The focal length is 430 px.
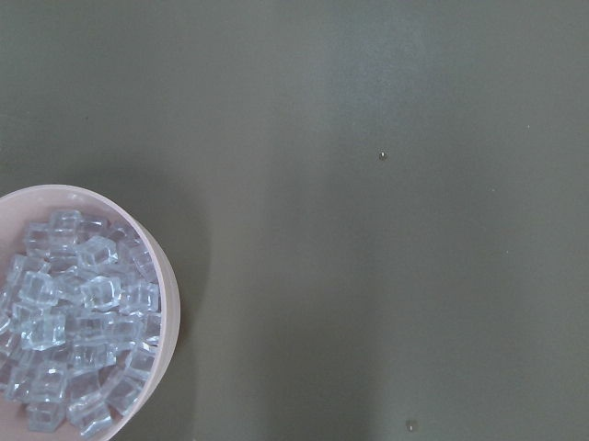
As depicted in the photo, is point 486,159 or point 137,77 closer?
point 486,159

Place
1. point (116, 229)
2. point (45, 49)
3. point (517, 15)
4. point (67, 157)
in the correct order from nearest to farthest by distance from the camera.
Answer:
point (116, 229)
point (517, 15)
point (67, 157)
point (45, 49)

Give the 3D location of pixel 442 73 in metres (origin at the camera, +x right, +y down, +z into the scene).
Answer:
(0.134, -0.134, 0.390)

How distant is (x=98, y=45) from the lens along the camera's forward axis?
456 mm

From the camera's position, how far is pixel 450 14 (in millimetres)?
398

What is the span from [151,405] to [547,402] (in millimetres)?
330

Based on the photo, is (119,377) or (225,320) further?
(225,320)

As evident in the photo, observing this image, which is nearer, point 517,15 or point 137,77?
point 517,15

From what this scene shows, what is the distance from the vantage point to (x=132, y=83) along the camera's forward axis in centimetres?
44.1

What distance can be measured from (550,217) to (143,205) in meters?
0.367

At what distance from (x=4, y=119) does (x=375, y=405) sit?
476mm

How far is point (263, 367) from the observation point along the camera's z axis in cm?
37.1

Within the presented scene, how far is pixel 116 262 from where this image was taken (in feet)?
1.138

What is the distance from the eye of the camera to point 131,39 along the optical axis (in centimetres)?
45.1

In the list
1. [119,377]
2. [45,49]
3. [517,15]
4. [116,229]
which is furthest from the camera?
[45,49]

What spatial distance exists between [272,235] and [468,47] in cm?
24.9

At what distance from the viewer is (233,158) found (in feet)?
1.340

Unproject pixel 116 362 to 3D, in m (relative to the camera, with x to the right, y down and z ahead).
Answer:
(-0.140, 0.112, 0.331)

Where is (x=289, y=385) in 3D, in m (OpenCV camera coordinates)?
(-0.005, 0.143, 0.365)

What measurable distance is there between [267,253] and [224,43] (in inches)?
8.63

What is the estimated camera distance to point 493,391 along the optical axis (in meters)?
0.337

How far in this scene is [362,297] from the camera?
367mm

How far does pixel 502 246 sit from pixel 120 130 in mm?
378
